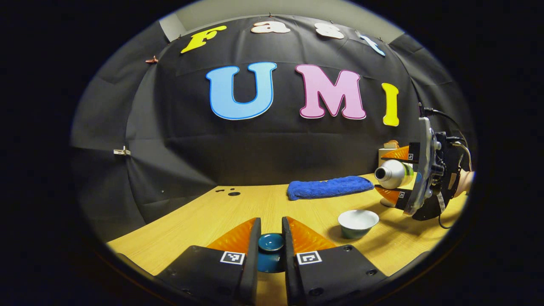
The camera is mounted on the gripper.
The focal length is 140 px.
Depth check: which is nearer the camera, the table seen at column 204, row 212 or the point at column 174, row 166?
The table seen at column 204, row 212.
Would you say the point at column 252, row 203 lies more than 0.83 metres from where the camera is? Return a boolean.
False
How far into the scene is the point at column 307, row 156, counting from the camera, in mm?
637 millimetres.
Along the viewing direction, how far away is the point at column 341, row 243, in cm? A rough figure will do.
18 centimetres.
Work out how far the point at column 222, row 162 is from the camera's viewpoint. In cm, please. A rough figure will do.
63 centimetres.
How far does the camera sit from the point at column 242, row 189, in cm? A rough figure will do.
64 centimetres.
